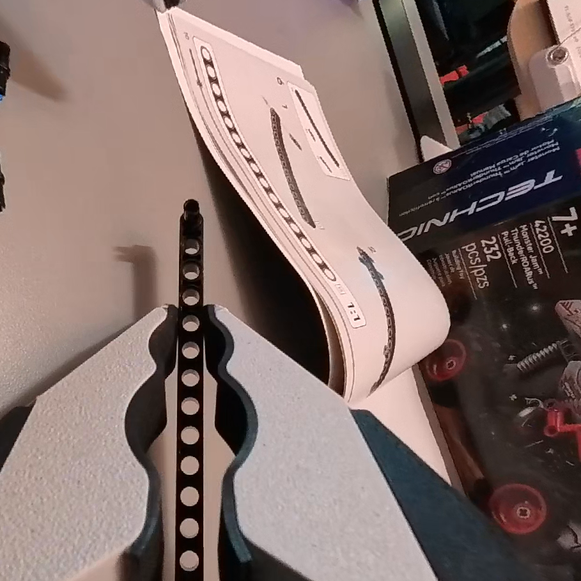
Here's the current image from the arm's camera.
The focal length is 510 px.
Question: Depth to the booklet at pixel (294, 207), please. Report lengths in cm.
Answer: 23.3 centimetres

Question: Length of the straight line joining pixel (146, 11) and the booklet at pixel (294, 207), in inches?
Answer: 3.8 inches

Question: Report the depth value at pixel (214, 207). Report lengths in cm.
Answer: 20.6 centimetres

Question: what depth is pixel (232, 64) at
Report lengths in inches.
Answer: 10.1 inches

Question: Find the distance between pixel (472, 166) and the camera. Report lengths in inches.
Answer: 14.0 inches

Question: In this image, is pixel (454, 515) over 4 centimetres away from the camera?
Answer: yes

